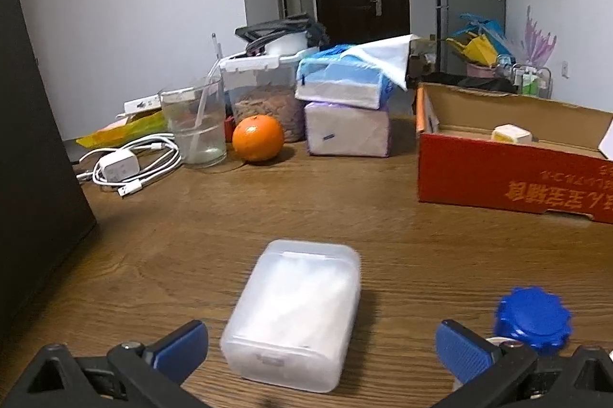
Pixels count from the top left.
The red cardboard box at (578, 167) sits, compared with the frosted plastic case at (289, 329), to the right in the photo.
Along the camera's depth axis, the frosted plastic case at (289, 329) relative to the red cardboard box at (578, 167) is closer.
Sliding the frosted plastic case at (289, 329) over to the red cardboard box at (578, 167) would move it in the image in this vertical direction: up.
